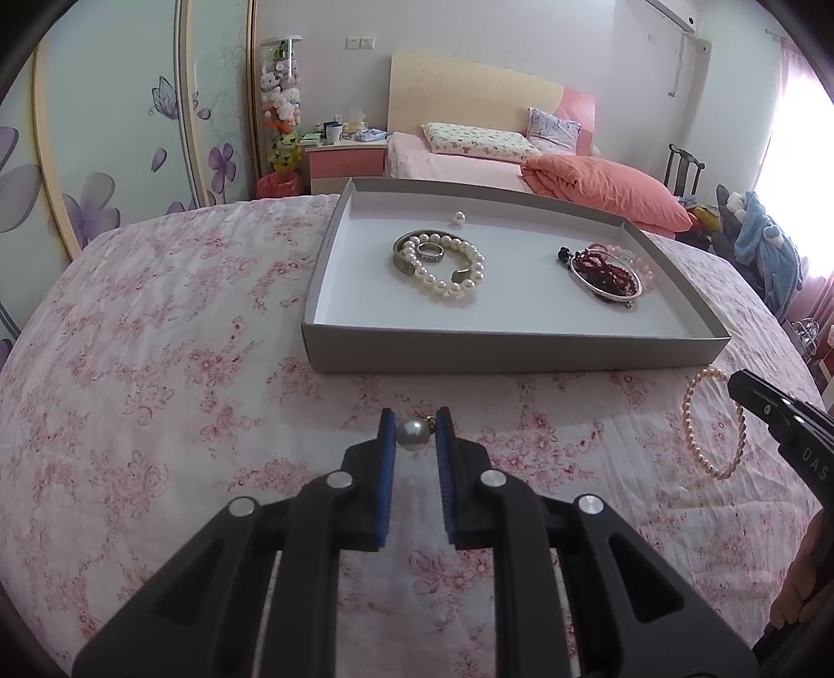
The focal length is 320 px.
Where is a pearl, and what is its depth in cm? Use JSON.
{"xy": [412, 434], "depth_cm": 12.2}
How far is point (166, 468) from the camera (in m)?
0.11
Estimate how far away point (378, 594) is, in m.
0.10
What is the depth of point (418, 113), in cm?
166.3
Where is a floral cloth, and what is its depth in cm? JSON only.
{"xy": [450, 140], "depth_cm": 147.0}
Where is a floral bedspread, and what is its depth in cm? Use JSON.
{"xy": [160, 389], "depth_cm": 14.3}
